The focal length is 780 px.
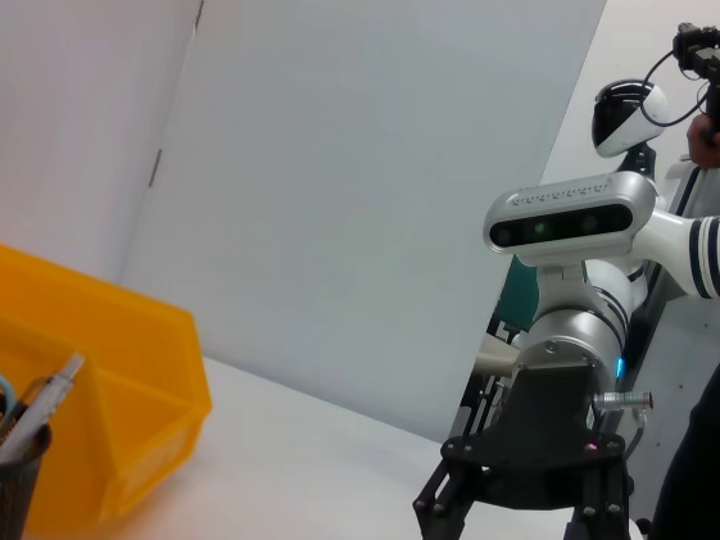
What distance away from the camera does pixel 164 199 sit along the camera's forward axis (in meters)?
0.856

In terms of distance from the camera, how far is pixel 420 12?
79.9cm

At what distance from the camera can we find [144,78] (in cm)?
76.1

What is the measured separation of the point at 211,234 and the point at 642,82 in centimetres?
154.9

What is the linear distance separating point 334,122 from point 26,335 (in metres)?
0.471

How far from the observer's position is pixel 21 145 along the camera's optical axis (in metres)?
0.603

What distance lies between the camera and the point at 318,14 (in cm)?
81.0

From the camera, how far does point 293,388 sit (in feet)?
2.820

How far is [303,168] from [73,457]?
46.7 cm

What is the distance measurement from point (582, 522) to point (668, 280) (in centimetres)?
177.3

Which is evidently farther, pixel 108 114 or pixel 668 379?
pixel 668 379

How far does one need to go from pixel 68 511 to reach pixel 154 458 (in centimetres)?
5.8

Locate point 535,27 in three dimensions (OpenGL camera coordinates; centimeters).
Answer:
(17.7, 24.4, -79.2)

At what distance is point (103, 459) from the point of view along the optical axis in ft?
1.388

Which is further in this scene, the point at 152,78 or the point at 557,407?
the point at 152,78

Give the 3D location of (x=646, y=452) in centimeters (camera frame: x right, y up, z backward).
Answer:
(74.2, -47.4, -205.0)

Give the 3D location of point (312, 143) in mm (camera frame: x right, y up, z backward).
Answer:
(-50, 135, -828)

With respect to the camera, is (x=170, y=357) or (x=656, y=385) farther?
(x=656, y=385)

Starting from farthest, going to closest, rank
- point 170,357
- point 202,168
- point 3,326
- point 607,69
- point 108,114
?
point 607,69 > point 202,168 > point 108,114 > point 170,357 > point 3,326

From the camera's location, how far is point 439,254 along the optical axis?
0.831 metres

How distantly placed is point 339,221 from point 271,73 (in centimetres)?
17.1

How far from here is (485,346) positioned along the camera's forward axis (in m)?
1.622

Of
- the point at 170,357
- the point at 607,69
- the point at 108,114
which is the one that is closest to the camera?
the point at 170,357
